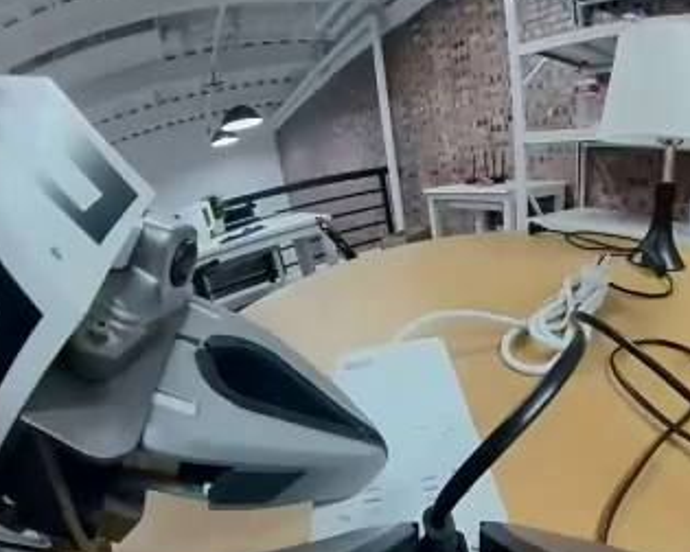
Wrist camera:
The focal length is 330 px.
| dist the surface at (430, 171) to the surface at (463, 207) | 105.7 centimeters |
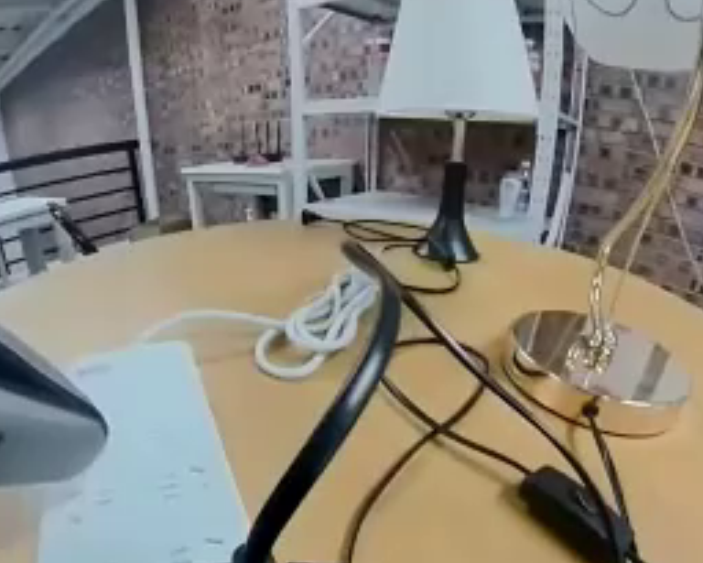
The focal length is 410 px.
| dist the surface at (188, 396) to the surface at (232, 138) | 277.3 centimeters |
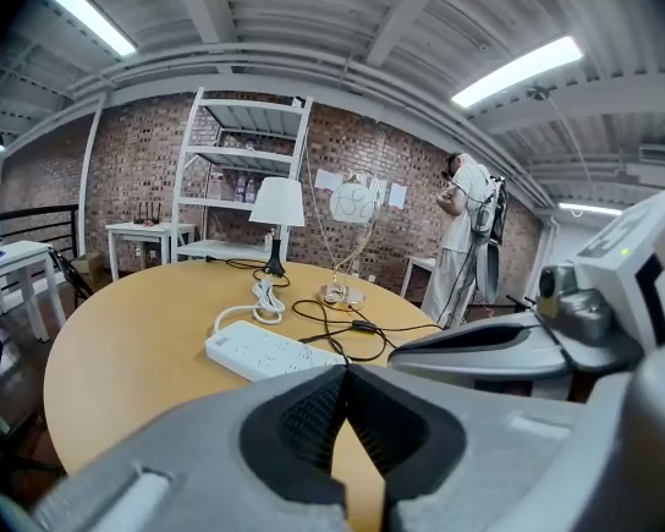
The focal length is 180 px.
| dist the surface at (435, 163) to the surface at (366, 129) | 109.7 centimeters |
